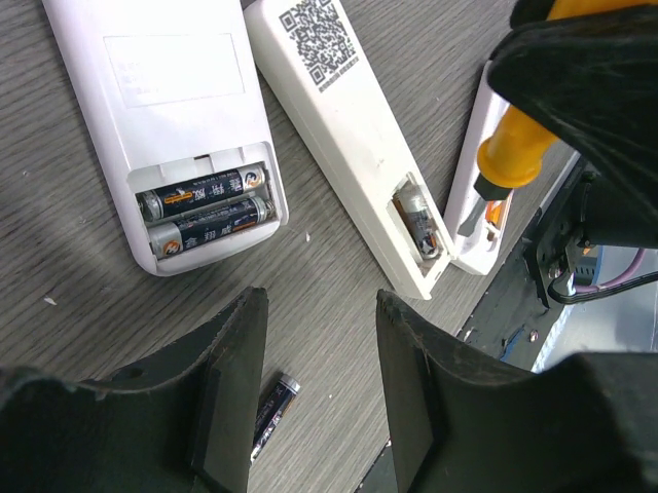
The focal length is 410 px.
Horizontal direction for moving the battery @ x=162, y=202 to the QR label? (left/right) Right
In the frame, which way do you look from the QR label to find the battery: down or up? Down
